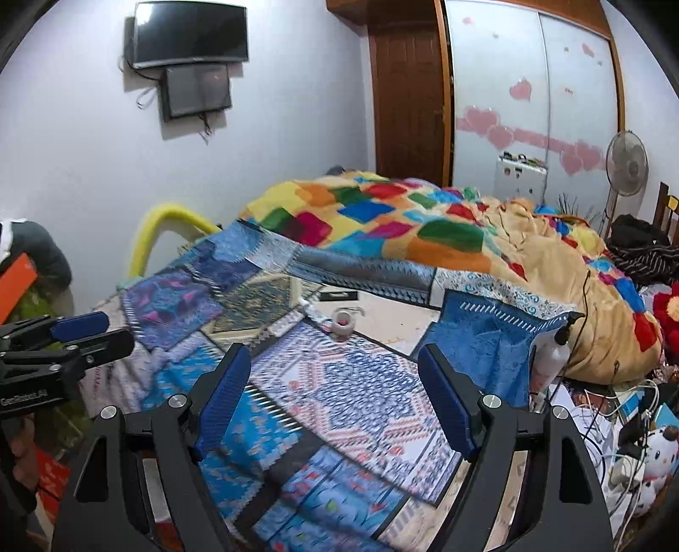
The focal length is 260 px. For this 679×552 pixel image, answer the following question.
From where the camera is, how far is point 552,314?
0.35 m

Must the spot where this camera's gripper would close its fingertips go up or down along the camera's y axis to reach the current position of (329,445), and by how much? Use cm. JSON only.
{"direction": "down", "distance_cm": 15.6}

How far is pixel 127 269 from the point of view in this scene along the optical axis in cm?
100.2

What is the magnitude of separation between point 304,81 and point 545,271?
2.04 metres

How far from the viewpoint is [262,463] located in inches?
9.66

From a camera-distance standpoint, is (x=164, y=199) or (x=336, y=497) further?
(x=164, y=199)

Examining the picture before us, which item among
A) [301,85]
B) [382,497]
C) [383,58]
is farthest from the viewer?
[383,58]

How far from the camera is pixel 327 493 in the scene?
213 millimetres

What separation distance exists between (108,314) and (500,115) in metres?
2.40

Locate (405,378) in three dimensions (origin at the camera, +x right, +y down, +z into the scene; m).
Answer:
(0.103, 0.135, 0.334)

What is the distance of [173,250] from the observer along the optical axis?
3.993 feet

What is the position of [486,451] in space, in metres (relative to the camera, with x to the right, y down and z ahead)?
(0.043, 0.047, 0.052)

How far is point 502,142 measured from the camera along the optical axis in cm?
146.3

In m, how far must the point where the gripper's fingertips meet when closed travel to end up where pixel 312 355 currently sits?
0.27

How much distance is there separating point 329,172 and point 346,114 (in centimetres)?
70.5

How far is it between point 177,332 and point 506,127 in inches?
88.61

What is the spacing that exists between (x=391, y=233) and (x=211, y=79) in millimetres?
1270

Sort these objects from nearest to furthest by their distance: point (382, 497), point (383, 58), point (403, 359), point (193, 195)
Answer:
point (382, 497), point (403, 359), point (193, 195), point (383, 58)

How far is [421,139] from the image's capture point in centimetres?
235.8

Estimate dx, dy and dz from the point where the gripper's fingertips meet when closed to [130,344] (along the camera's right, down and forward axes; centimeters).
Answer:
(-13.6, 0.6, 0.6)

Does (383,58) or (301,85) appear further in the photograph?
(383,58)

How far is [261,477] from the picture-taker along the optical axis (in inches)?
9.73

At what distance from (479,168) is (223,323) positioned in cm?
206.9

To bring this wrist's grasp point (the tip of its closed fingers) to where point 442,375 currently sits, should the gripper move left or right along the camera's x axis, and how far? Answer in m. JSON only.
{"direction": "right", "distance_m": 0.042}

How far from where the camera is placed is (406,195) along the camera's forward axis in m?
0.94

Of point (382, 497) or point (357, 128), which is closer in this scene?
point (382, 497)

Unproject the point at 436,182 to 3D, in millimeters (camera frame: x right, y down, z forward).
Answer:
(1128, -1055, 2512)
